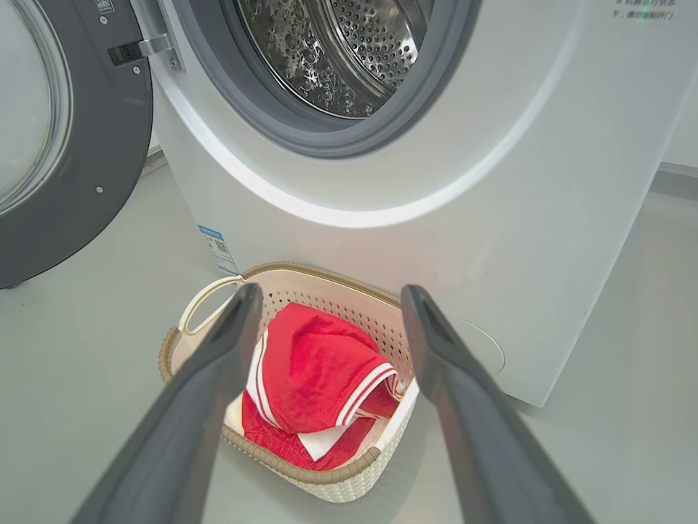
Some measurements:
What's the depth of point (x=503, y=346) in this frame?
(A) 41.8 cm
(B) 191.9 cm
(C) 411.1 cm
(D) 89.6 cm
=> (A) 41.8 cm
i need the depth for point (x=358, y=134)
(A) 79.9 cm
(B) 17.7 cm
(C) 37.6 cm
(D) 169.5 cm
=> (C) 37.6 cm
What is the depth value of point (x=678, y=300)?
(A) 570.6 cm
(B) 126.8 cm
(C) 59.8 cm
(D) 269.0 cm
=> (C) 59.8 cm
